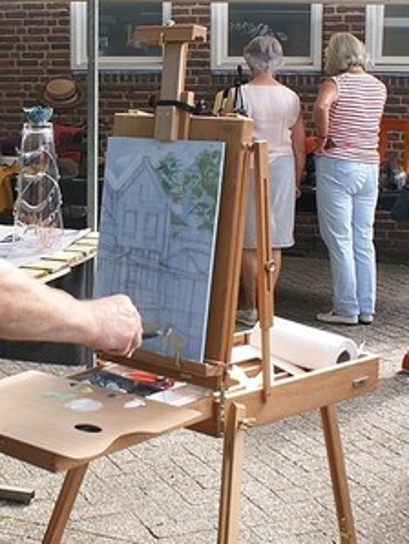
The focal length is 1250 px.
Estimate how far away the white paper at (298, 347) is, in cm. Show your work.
Edges: (251, 329), (356, 359)
Real span ≈ 28.2 cm
Span in the image = √((356 − 251)² + (359 − 329)²) = 109 px
Depth = focal length × real span / span in the image = 1250 × 28.2 / 109 = 323.4 cm
